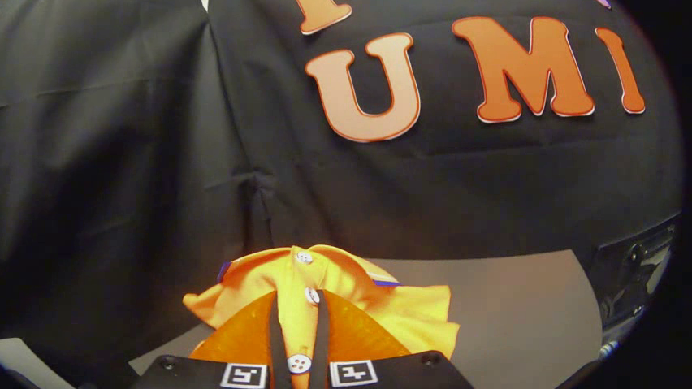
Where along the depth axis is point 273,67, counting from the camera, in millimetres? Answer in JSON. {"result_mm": 716}
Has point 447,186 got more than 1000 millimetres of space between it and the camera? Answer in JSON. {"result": false}
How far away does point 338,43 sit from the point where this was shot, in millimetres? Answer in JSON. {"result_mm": 639}
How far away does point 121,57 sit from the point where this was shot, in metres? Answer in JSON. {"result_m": 0.360}
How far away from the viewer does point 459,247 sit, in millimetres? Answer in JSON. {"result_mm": 710}
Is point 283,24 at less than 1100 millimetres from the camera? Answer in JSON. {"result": true}
